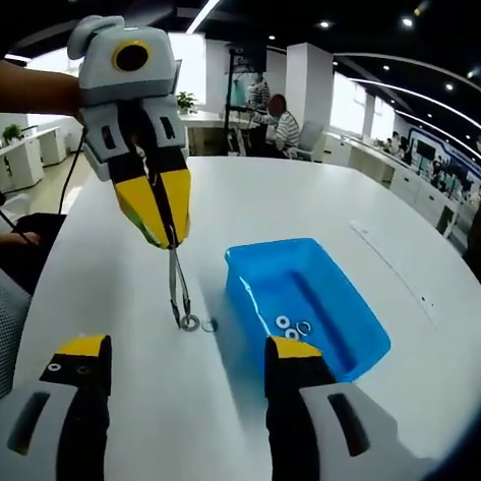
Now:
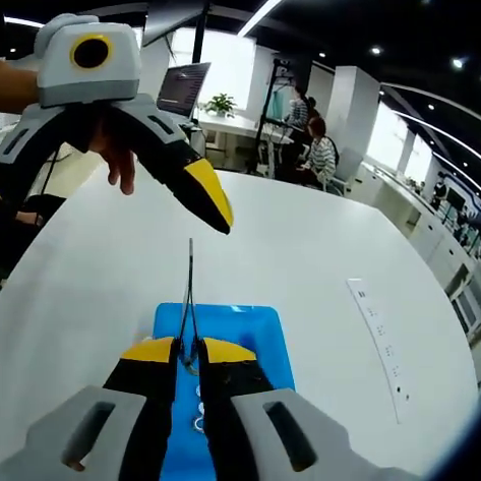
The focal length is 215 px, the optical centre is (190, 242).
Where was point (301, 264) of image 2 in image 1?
[307, 216]
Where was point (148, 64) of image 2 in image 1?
hidden
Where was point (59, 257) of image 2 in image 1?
[90, 248]
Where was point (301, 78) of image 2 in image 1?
[258, 64]
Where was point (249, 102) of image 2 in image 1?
[207, 95]
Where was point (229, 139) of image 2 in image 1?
[196, 134]
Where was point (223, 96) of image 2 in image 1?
[182, 94]
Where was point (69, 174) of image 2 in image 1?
[46, 197]
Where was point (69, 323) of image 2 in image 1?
[128, 302]
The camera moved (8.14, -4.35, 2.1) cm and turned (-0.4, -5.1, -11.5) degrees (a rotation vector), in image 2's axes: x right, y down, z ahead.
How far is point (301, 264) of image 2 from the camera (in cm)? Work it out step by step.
Match in image 1: (307, 216)
Lens distortion: too large to triangulate
Estimated depth ≈ 34.7 cm
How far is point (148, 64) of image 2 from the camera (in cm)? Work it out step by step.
Match in image 1: hidden, so can't triangulate
Estimated depth ≈ 297.6 cm
